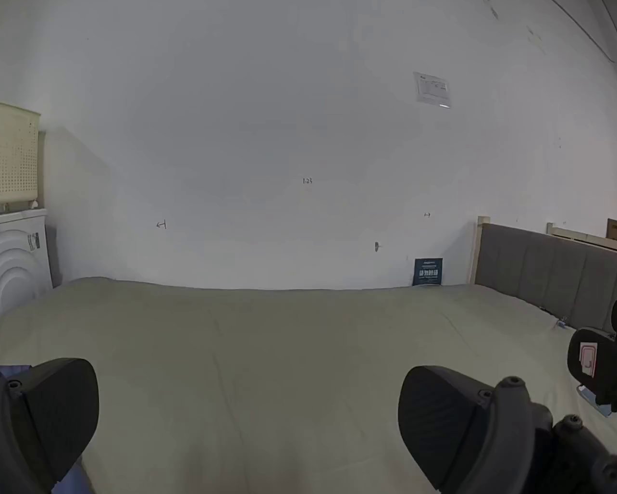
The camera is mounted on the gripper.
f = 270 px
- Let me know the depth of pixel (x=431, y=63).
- 1144 mm.
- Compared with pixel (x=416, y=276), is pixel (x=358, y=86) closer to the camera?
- Yes.
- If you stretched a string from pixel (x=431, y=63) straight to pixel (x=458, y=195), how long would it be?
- 692 mm.
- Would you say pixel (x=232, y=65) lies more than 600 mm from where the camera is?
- Yes.
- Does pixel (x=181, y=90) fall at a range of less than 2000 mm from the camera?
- Yes.
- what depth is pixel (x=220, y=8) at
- 903 mm.
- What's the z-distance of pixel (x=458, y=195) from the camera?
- 1281 mm.
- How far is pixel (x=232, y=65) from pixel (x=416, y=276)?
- 1303 mm.
